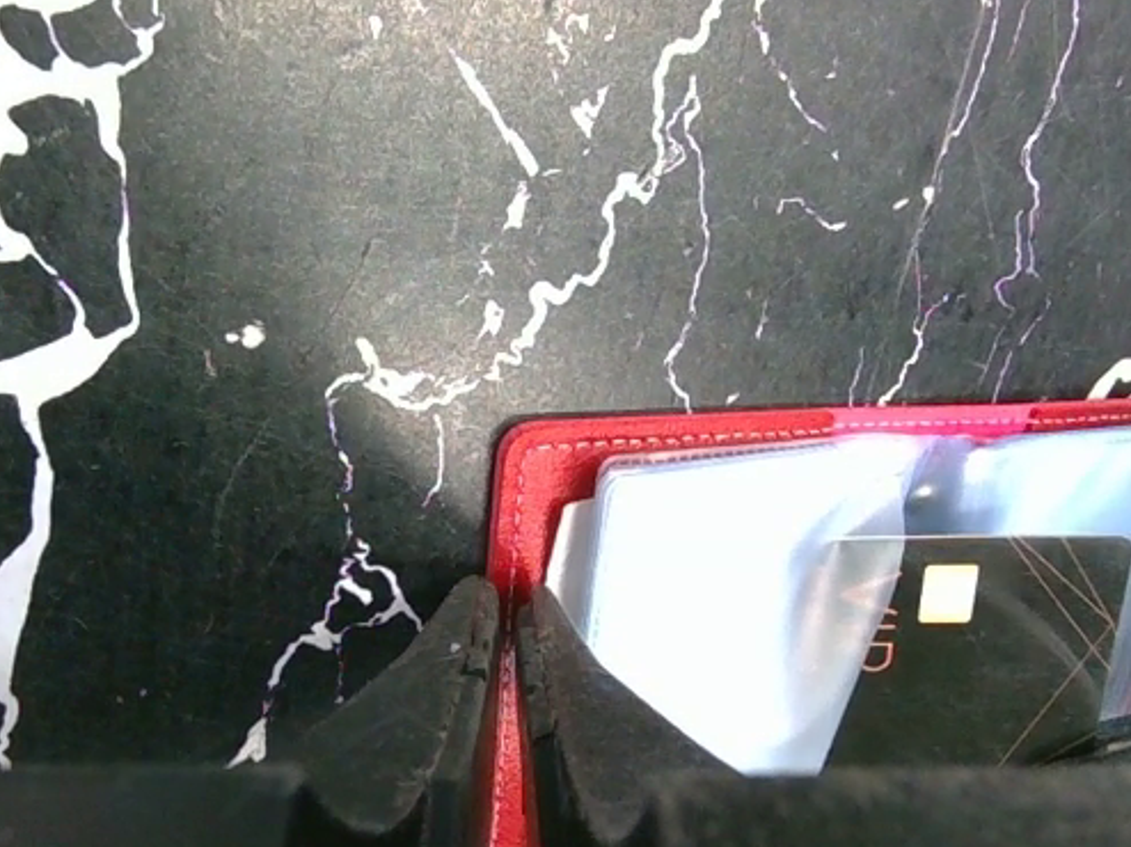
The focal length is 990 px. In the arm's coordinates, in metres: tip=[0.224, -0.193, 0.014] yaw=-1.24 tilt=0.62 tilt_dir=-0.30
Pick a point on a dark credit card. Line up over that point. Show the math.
Dark credit card: at (983, 676)
Going straight down, the gripper lands at: (496, 597)
Offset right in the image ≈ 0.085 m
Offset up in the image ≈ -0.024 m
Image right, in the arm's axes = (cos(yaw), sin(yaw)) = (cos(-1.24), sin(-1.24)) = (0.325, -0.946)
Image up, in the arm's axes = (-sin(yaw), cos(yaw)) = (0.946, 0.325)
Move = offset right * image right + offset up * image up = 0.085 * (0.325, -0.946) + (-0.024) * (0.946, 0.325) = (0.005, -0.088) m
New position = tip + move = (0.224, -0.193) + (0.005, -0.088) = (0.229, -0.281) m
Distance to move = sqrt(0.005^2 + (-0.088)^2) = 0.088 m
Lined up before moving (within 0.02 m)? 0.088 >= 0.02, so no
